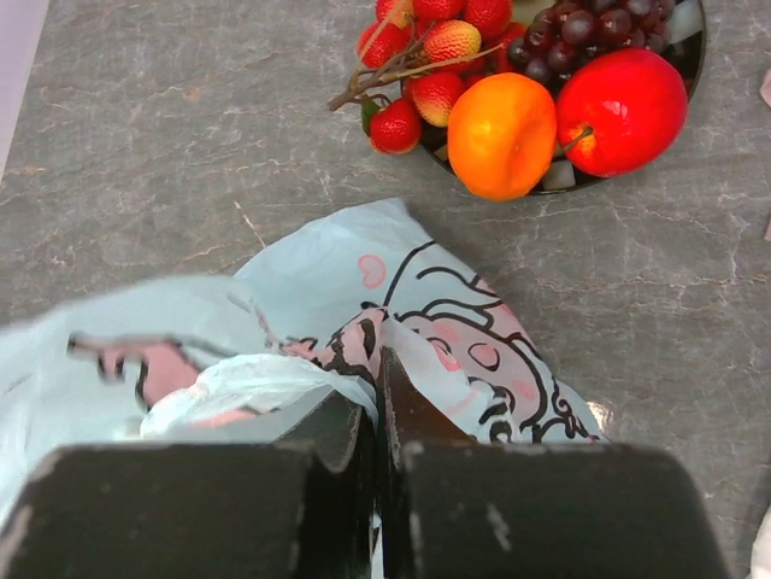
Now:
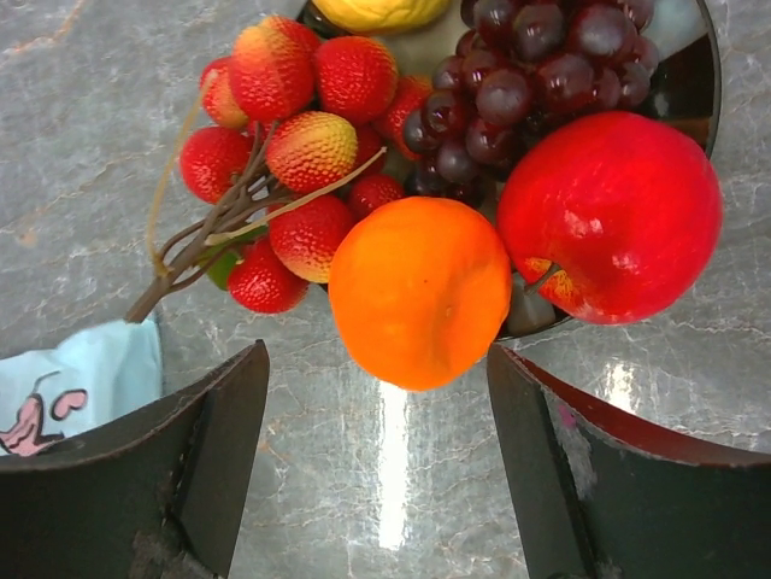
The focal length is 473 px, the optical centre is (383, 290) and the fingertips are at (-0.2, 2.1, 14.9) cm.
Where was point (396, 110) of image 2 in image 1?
[505, 38]
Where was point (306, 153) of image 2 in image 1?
[453, 40]
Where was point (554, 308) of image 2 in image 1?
[575, 175]
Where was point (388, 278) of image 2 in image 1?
[487, 117]
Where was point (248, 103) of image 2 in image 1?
[426, 3]
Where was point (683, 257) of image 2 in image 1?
[659, 132]
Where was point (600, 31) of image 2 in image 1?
[639, 1]
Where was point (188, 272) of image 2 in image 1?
[362, 95]
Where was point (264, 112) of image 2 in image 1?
[433, 12]
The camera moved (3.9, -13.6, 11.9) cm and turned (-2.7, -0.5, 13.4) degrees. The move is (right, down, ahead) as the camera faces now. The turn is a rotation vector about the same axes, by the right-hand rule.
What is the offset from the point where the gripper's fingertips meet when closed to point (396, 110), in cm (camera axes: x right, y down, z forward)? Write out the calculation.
Match in image 1: (505, 38)
Lens distortion: small
Without the rotation = (505, 38) rotated by (2.7, 0.5, -13.4) degrees = (447, -15)
Parallax in y = -15 - 110 = -125 px
Pixels from centre = -15 - 290 = -305 px
Depth = (focal length × move down - pixels from centre × move ahead) / parallax = (473 × (-13.6) - (-305) × 11.9) / (-125) = (-6432.8 - (-3629.5)) / (-125) = -2803.3 / (-125) = 22.4 cm
Right of the camera = (x - centre x) × depth / focal length = (396 - 383) × 22.4 / 473 = 0.6 cm
Down from the camera = (y - centre y) × depth / focal length = (110 - 290) × 22.4 / 473 = -8.5 cm
From the fingertips = (right, down, depth) - fingertips = (0.6, -8.5, 22.4) - (-0.2, 2.1, 14.9) = (0.8, -10.6, 7.5) cm
If I closed now, would that point be between the fingertips? no
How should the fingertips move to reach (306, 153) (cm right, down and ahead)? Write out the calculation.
Match in image 1: (453, 40)
Lens distortion: small
Without the rotation = (453, 40) rotated by (2.7, 0.5, -13.4) degrees = (395, 0)
Parallax in y = 0 - 153 = -153 px
Pixels from centre = 0 - 290 = -290 px
Depth = (focal length × move down - pixels from centre × move ahead) / parallax = (473 × (-13.6) - (-290) × 11.9) / (-153) = (-6432.8 - (-3451)) / (-153) = -2981.8 / (-153) = 19.5 cm
Right of the camera = (x - centre x) × depth / focal length = (306 - 383) × 19.5 / 473 = -3.2 cm
Down from the camera = (y - centre y) × depth / focal length = (153 - 290) × 19.5 / 473 = -5.6 cm
From the fingertips = (right, down, depth) - fingertips = (-3.2, -5.6, 19.5) - (-0.2, 2.1, 14.9) = (-3.0, -7.7, 4.6) cm
If I closed now, would that point be between the fingertips? no
